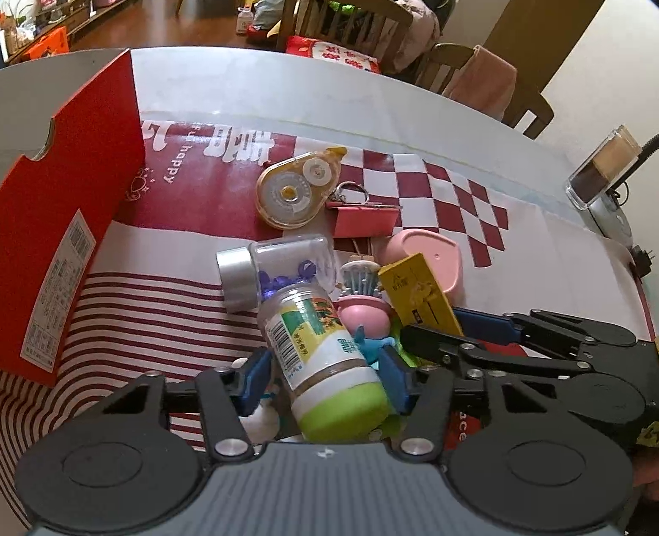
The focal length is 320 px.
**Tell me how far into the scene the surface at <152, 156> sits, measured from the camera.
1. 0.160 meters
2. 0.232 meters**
2.

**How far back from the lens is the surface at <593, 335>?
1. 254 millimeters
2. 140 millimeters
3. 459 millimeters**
2.

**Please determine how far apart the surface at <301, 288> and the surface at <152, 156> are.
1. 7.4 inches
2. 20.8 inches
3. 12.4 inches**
1.

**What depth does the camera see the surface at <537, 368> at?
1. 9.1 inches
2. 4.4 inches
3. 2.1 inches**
2.

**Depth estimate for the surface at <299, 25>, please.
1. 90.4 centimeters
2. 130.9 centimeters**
2.

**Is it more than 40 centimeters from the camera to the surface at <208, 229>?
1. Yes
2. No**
2.

